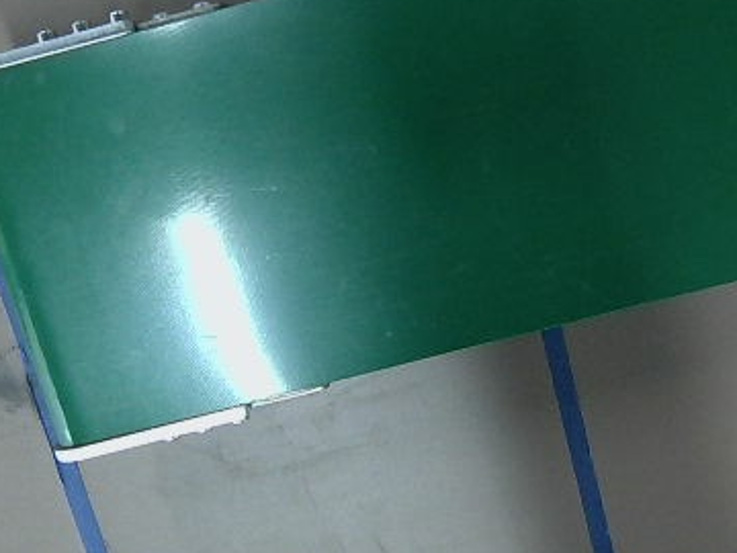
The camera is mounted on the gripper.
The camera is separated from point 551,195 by 0.366 metres.
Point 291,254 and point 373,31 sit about 0.092 metres from each other.
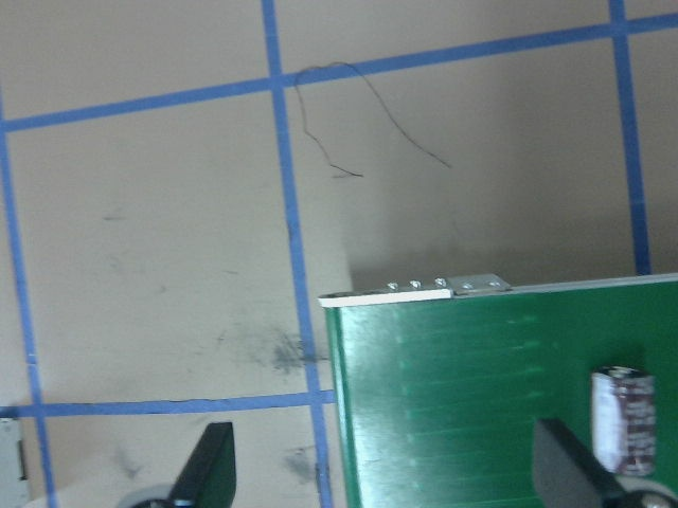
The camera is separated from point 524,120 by 0.342 metres.
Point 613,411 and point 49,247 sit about 0.422 metres from each other.
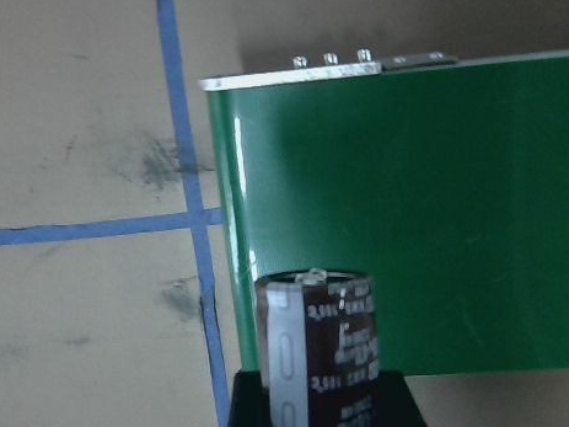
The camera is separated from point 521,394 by 0.368 metres.
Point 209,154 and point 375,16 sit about 0.122 metres from each other.
